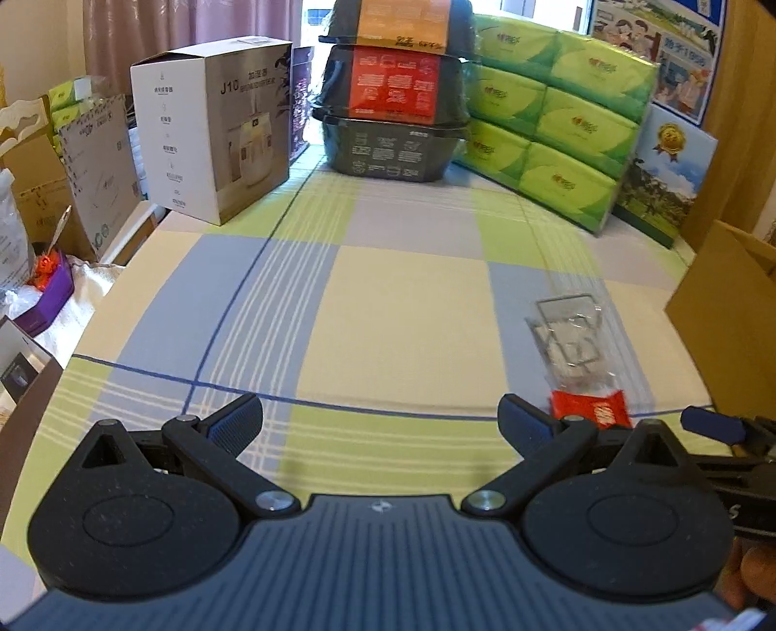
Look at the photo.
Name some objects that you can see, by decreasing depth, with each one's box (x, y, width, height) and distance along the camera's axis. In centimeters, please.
1. green tissue pack: [455, 119, 76, 71]; 46.4 cm
2. black plastic food container: [313, 108, 153, 74]; 42.1 cm
3. green tissue pack: [518, 142, 100, 90]; 40.9 cm
4. green tissue pack: [465, 62, 82, 74]; 40.7 cm
5. black plastic food container: [313, 45, 156, 83]; 37.7 cm
6. purple box: [290, 47, 25, 116]; 36.7 cm
7. green tissue pack: [475, 14, 83, 69]; 35.1 cm
8. green tissue pack: [535, 88, 105, 91]; 34.8 cm
9. black plastic food container: [319, 0, 157, 60]; 31.5 cm
10. green tissue pack: [548, 32, 110, 90]; 31.1 cm
11. clear plastic package: [529, 294, 85, 102]; 29.0 cm
12. red snack packet: [551, 390, 81, 39]; 21.3 cm

